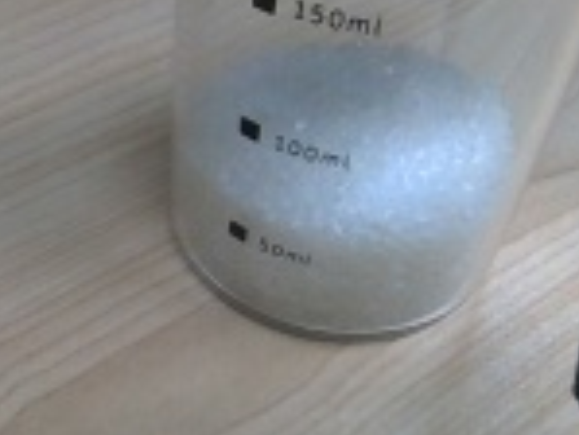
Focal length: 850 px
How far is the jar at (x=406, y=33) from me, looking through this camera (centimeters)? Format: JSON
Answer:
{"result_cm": 14.1}
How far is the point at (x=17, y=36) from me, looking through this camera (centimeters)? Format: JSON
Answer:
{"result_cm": 24.9}
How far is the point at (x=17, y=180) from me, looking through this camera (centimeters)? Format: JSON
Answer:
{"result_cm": 20.7}
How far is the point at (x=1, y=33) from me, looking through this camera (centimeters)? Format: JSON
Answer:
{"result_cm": 24.9}
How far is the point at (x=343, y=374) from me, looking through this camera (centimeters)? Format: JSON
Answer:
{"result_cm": 18.1}
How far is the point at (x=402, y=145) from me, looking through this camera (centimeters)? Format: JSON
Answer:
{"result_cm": 15.1}
